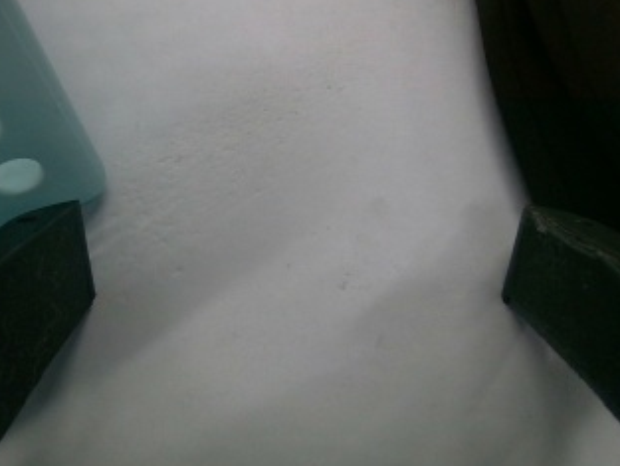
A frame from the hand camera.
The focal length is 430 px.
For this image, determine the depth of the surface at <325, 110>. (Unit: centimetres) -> 12.0
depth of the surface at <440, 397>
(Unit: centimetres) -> 9.2
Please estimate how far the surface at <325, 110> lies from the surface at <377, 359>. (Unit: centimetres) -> 6.7
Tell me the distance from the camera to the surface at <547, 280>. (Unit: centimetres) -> 8.0
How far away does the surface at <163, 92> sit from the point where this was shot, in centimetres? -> 11.7
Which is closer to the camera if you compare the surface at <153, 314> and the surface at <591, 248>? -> surface at <591, 248>
